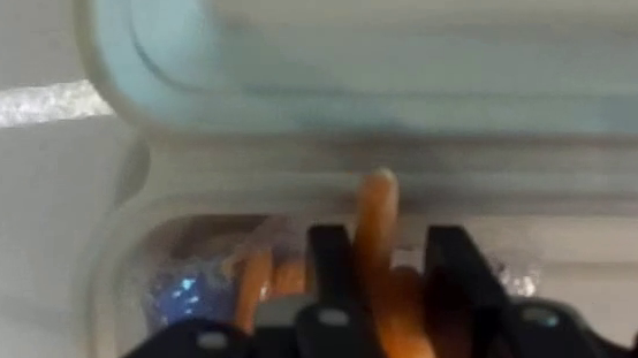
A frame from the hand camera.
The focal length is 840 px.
lens-to-orange stick at <378, 207> distance ... 165mm
camera proximity the surface at <629, 21> vs the surface at <384, 154> ... the surface at <384, 154>
the surface at <357, 349> depth ... 121mm
the surface at <499, 250> camera distance ... 221mm
